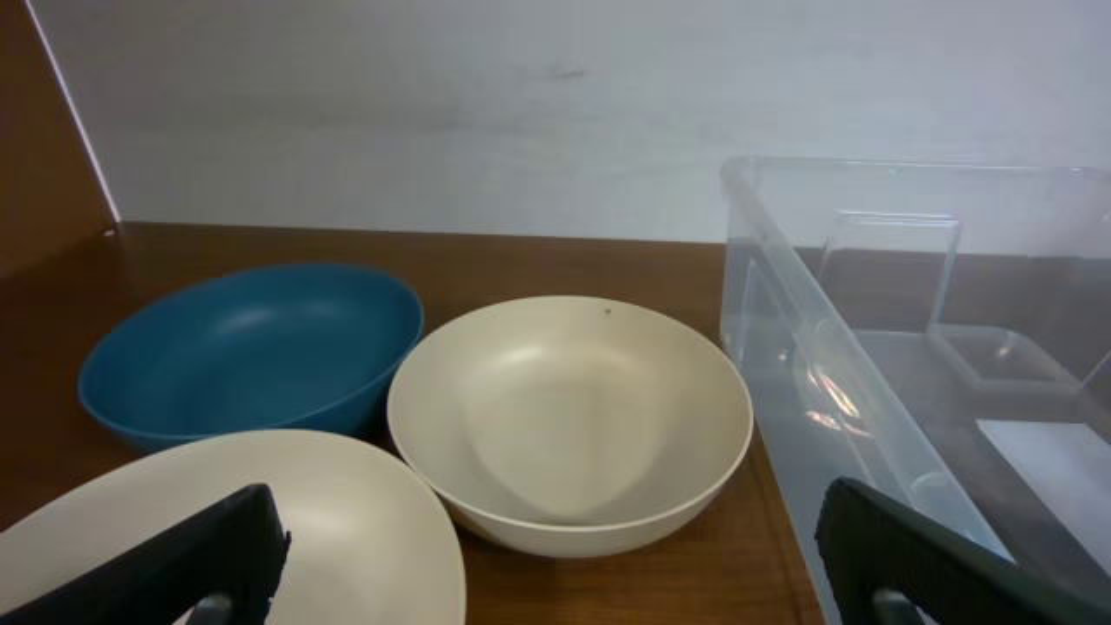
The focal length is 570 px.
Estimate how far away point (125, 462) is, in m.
0.332
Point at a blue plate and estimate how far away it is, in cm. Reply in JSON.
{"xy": [268, 349], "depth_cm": 42.6}
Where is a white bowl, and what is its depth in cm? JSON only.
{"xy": [568, 407], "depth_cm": 37.2}
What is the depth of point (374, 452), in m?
0.263
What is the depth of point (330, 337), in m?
0.436
